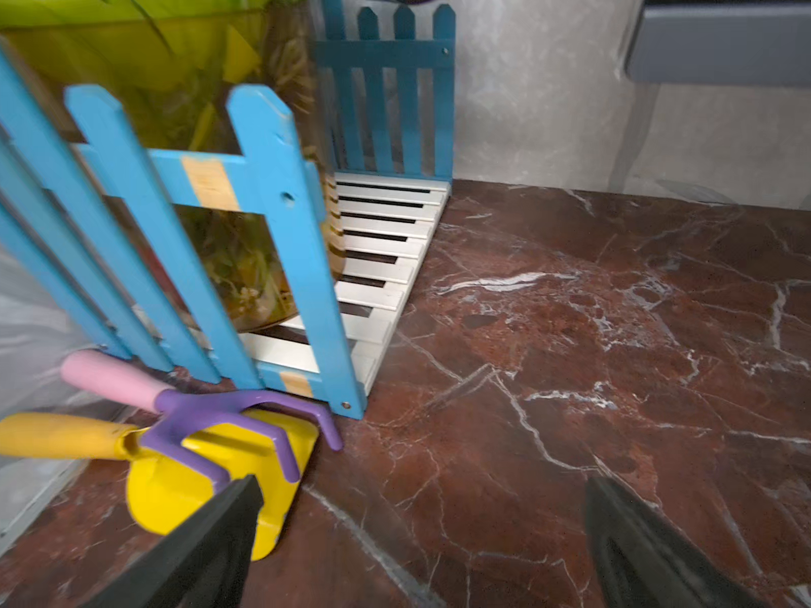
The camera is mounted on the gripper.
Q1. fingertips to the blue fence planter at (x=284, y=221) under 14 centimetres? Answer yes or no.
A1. yes

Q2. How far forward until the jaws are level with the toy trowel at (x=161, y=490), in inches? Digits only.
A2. 1.9

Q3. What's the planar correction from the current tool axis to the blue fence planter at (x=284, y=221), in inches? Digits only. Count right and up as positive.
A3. [-2.1, 2.2]

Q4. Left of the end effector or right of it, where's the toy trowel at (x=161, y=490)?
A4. left

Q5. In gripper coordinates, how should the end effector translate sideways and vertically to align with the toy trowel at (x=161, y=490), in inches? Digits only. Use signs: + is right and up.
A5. [-5.0, -2.5]

